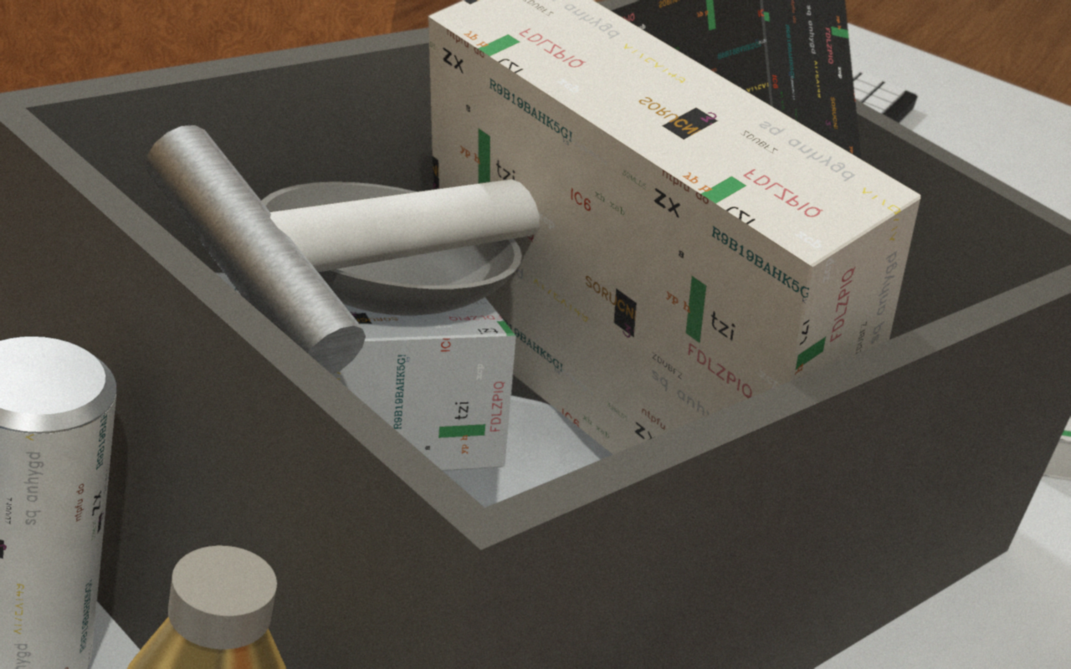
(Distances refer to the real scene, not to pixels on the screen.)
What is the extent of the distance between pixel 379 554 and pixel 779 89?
0.300 meters

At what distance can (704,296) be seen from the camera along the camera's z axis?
63.8 centimetres

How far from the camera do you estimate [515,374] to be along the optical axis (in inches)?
30.65

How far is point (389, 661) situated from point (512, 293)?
0.253 m

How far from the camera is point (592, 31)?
691 millimetres

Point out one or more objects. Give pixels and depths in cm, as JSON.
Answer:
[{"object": "hammer", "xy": [320, 237], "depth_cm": 61.9}]

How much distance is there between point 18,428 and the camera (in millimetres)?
545

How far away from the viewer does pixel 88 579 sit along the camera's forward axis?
0.601 m

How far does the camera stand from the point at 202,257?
0.753 meters

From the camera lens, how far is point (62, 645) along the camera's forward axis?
606 mm

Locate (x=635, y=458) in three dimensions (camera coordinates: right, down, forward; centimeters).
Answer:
(3.2, 4.0, 53.5)

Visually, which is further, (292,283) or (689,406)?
(689,406)

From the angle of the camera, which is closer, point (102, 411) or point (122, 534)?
point (102, 411)

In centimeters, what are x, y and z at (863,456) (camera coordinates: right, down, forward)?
(12.6, 4.7, 64.0)

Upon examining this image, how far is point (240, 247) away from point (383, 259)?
7.0cm

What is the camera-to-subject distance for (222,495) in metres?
0.579

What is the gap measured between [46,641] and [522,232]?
25.0cm
